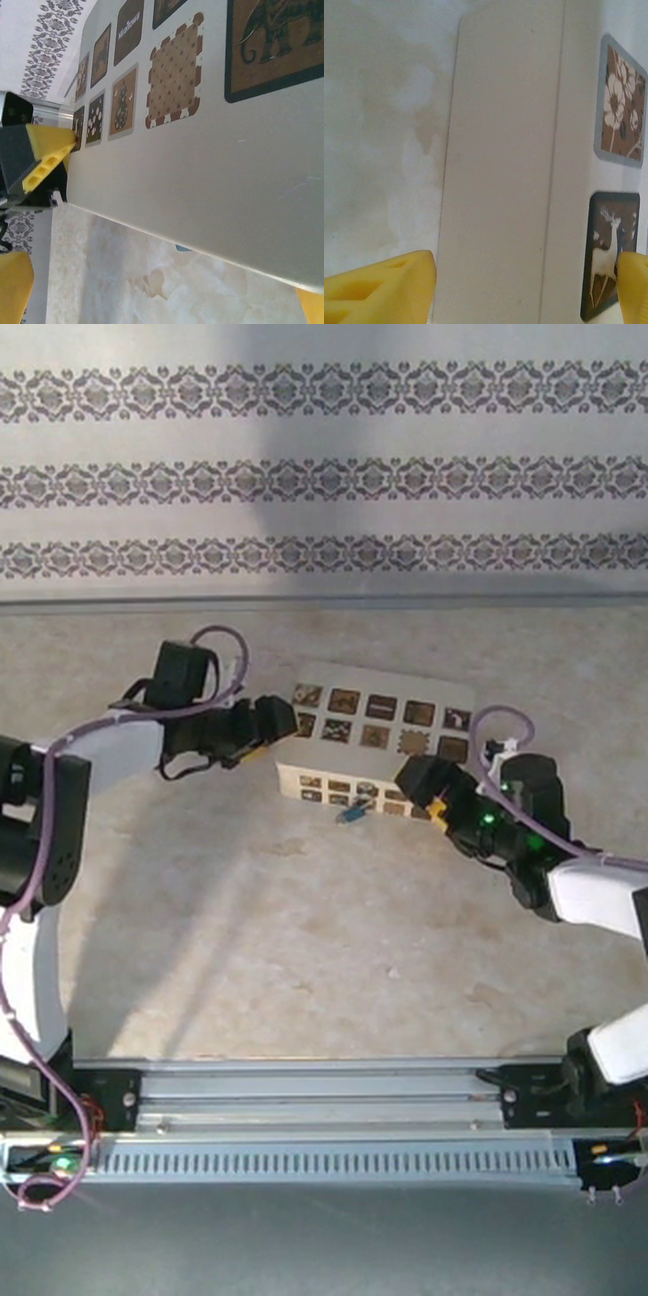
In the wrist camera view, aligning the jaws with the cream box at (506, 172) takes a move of 0.3 inches to the left and 1.0 inches up.
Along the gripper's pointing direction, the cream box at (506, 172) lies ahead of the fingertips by 0.8 inches.
